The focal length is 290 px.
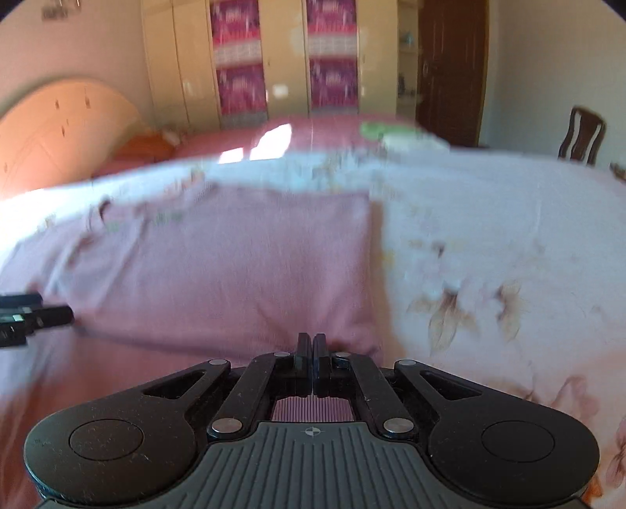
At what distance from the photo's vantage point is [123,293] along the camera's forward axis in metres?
0.199

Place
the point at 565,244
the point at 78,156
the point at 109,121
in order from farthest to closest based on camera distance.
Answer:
the point at 109,121
the point at 78,156
the point at 565,244

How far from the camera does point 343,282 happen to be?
191 mm

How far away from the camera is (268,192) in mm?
295

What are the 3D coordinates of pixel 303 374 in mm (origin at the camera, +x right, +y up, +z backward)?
(-4, -34, -93)

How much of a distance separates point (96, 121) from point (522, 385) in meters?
1.971

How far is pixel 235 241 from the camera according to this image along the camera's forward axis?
23.5cm

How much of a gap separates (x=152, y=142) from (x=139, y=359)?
1687 mm

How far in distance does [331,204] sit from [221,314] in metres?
0.143

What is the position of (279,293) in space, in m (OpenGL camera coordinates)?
(-0.023, -0.014, -0.191)

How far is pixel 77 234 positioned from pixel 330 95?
7.273 ft

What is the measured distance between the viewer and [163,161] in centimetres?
138.1

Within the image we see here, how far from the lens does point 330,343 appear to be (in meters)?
0.159

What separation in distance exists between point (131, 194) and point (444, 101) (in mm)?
3003

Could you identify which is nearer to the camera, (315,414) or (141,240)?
(315,414)

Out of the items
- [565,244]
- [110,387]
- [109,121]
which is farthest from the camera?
[109,121]

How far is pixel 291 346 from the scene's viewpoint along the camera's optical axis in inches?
6.26

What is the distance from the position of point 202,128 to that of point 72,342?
7.856 ft

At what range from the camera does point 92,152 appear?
1.193m

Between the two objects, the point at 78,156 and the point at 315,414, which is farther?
the point at 78,156

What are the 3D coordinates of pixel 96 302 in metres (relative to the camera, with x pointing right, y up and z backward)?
(-0.181, -0.025, -0.193)

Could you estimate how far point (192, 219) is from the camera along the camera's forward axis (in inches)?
10.48
